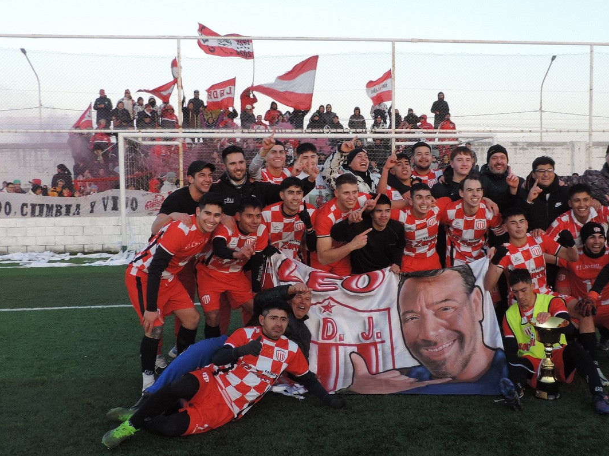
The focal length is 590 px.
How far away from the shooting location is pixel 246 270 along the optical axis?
5250 mm

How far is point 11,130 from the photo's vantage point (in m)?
11.9

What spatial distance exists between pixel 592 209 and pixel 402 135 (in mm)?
6456

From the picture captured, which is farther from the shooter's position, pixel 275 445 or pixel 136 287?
pixel 136 287

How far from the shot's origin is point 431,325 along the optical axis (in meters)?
4.51

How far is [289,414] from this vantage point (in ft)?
13.1

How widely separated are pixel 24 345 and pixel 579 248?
17.2 ft

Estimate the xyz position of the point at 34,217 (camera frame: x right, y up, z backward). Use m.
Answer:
(-5.49, 0.22, -12.51)

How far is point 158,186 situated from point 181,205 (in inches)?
282

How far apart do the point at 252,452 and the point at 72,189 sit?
34.1ft

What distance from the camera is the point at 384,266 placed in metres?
5.02

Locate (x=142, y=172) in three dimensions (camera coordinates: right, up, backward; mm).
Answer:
(-3252, 1133, -12173)

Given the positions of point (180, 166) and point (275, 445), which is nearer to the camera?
point (275, 445)

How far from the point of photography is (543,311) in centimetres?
413

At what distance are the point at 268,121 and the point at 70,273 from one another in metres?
4.51

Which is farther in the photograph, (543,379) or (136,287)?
(136,287)

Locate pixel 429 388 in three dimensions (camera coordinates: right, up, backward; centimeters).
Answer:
(91, -117, -424)

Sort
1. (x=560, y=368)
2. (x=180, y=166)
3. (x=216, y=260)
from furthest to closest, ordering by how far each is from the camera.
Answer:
(x=180, y=166) > (x=216, y=260) > (x=560, y=368)

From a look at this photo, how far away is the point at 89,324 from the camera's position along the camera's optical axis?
6643 millimetres

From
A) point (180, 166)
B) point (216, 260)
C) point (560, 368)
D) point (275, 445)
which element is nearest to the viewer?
point (275, 445)

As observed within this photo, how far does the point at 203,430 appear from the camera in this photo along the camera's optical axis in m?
3.69

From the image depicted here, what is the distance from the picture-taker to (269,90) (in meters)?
11.4

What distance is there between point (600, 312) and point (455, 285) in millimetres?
1419
